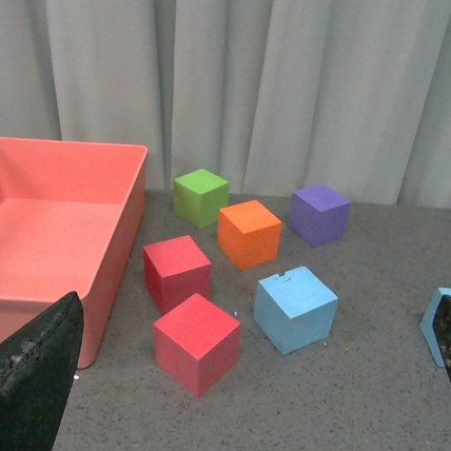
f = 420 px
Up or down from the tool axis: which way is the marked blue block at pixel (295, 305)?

In the gripper's frame, pointing straight at the marked blue block at pixel (295, 305) requires the gripper to move down.

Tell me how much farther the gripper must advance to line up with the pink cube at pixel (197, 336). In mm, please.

204 mm or so.

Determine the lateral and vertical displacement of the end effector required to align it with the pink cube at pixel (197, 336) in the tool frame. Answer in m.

The in-plane displacement from the gripper axis to the pink cube at pixel (197, 336) amounts to 0.025 m to the left and 0.202 m down.

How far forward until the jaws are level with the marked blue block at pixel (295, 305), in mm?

The marked blue block at pixel (295, 305) is 250 mm ahead.

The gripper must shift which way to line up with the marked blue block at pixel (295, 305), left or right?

Right!

